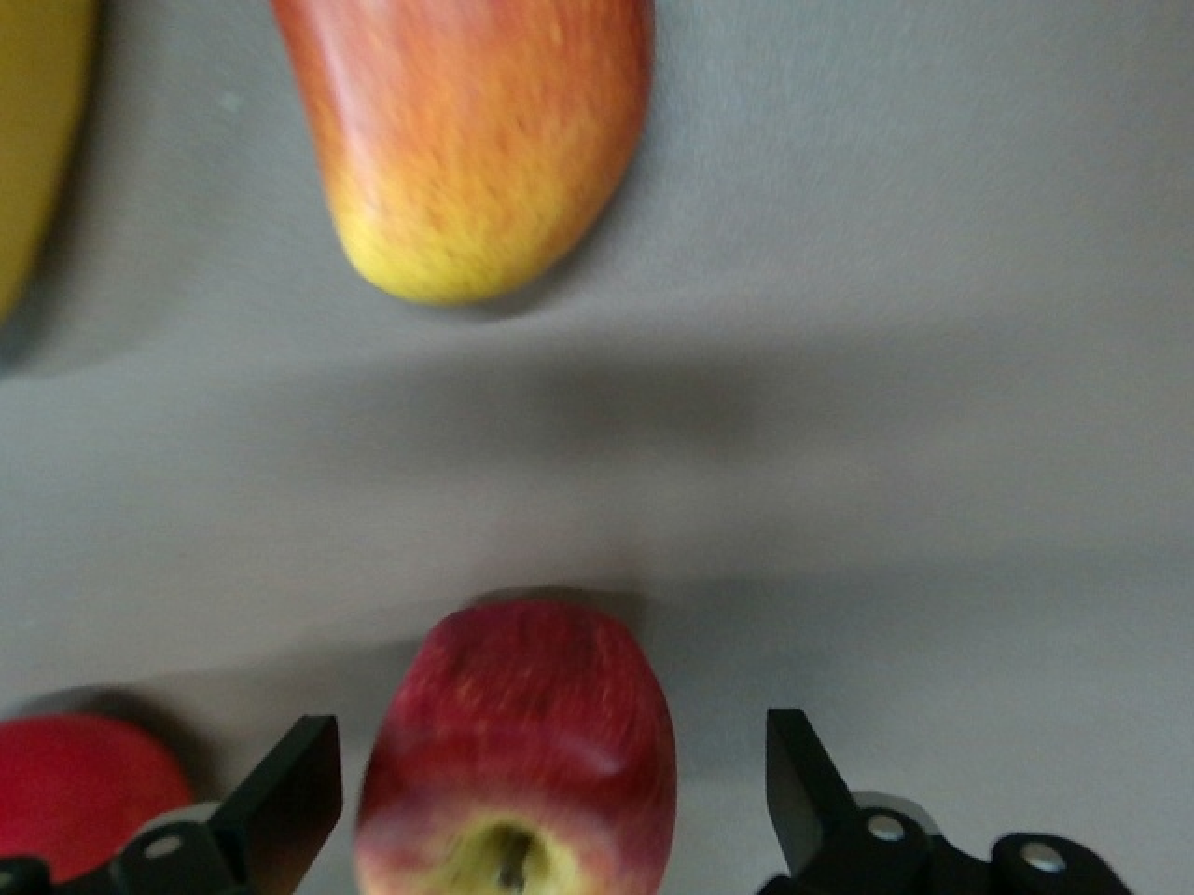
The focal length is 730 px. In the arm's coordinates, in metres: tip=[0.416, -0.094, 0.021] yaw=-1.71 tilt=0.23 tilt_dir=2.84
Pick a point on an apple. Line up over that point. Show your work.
Apple: pixel (519, 778)
Going straight down, the gripper lands at: (557, 728)
Error right in the image ~ -0.004 m
Error up in the image ~ 0.013 m (as if seen from straight overhead; perspective puts the point's pixel below the landing spot)
Image right, in the arm's axes = (cos(yaw), sin(yaw)) = (cos(-1.71), sin(-1.71)) = (-0.139, -0.990)
Image up, in the arm's axes = (-sin(yaw), cos(yaw)) = (0.990, -0.139)
Move = error right * image right + error up * image up = -0.004 * (-0.139, -0.990) + 0.013 * (0.990, -0.139) = (0.013, 0.002) m
New position = tip + move = (0.416, -0.094) + (0.013, 0.002) = (0.429, -0.092) m
Distance to move = sqrt(0.013**2 + 0.002**2) = 0.013 m
Lined up before the move (within 0.02 m)? 0.013 < 0.02, so yes
